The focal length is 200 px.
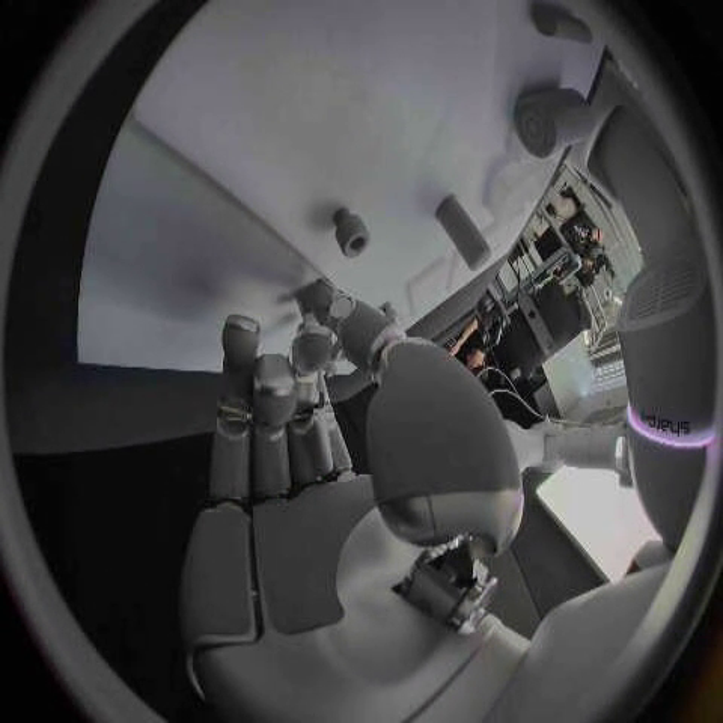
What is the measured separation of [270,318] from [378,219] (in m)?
0.088

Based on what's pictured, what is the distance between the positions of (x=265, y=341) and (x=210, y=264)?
3.27 inches

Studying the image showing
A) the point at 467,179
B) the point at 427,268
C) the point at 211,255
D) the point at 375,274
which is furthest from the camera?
the point at 427,268

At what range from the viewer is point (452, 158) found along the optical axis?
0.250 feet

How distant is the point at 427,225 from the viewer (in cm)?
11.5

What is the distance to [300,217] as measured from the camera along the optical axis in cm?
6.8

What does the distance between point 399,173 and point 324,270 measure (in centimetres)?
5.3

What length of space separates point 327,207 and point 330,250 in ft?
0.074

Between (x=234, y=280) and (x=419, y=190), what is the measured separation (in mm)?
99

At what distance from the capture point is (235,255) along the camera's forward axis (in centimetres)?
7.6

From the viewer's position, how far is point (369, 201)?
0.256 feet

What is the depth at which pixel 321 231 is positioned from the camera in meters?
0.079

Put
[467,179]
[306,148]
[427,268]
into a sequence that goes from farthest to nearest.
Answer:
[427,268]
[467,179]
[306,148]

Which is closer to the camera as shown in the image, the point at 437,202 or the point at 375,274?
the point at 437,202

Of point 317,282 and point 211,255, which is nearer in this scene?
point 211,255

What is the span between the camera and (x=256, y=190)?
50 mm

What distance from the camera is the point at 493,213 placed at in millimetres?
139

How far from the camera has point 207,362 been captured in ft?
0.410

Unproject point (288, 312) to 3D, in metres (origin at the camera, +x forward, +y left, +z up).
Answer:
(0.137, 0.047, 0.028)

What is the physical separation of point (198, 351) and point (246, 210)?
89 millimetres

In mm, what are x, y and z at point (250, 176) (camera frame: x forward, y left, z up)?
(46, 31, 43)

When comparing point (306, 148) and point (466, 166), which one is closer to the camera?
point (306, 148)

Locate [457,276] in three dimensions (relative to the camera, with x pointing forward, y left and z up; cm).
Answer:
(26.0, -14.5, 9.7)
